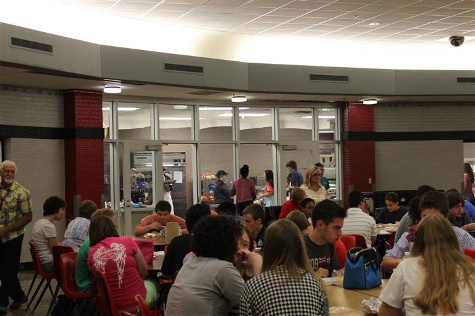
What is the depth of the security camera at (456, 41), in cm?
1180.5
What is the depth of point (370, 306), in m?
3.637
